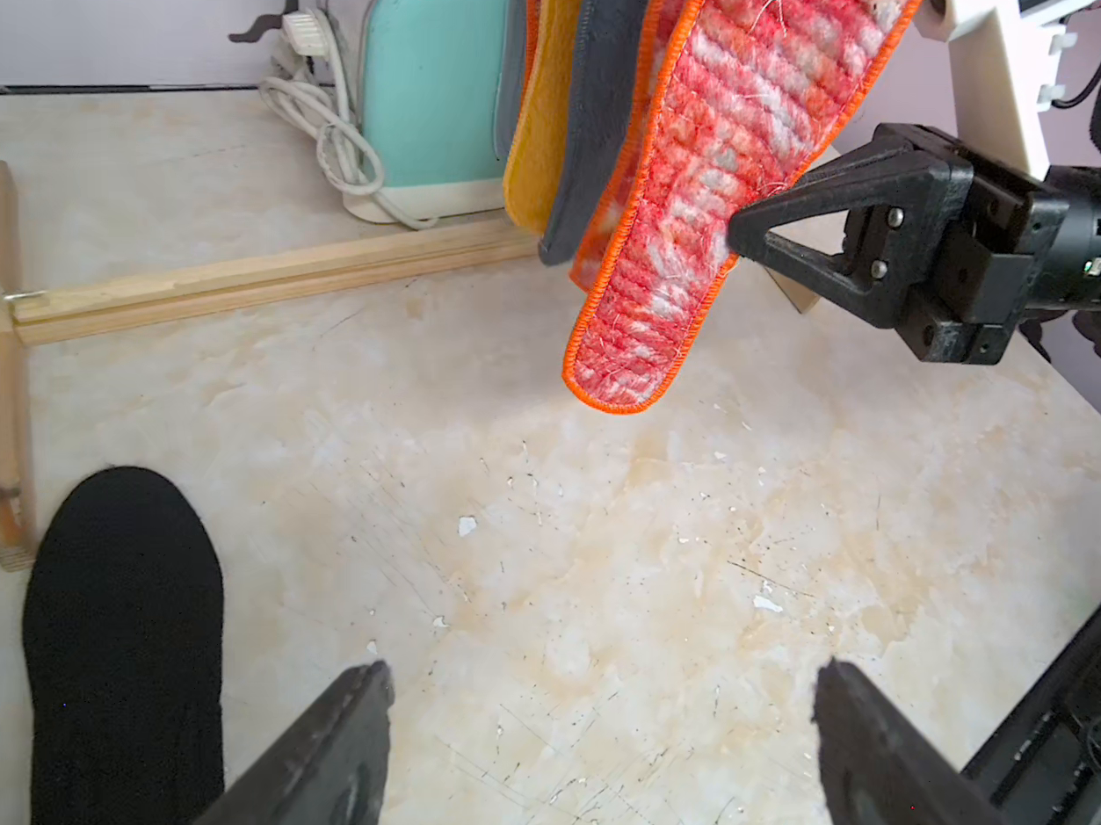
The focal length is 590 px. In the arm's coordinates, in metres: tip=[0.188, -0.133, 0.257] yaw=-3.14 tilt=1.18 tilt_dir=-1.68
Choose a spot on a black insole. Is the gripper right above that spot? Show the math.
Black insole: at (126, 582)
Where the gripper would land: (458, 823)
Error right in the picture ≈ -0.176 m
Error up in the picture ≈ 0.086 m
Picture right, in the arm's axes = (cos(yaw), sin(yaw)) = (cos(-3.14), sin(-3.14)) = (-1.000, -0.002)
Picture up, in the arm's axes = (-sin(yaw), cos(yaw)) = (0.002, -1.000)
Move = error right * picture right + error up * picture up = -0.176 * (-1.000, -0.002) + 0.086 * (0.002, -1.000) = (0.176, -0.086) m
Goal = tip + move = (0.188, -0.133) + (0.176, -0.086) = (0.364, -0.219) m
Distance to move = sqrt(0.176^2 + (-0.086)^2) = 0.196 m
Lined up (within 0.02 m)? 0.196 >= 0.02, so no
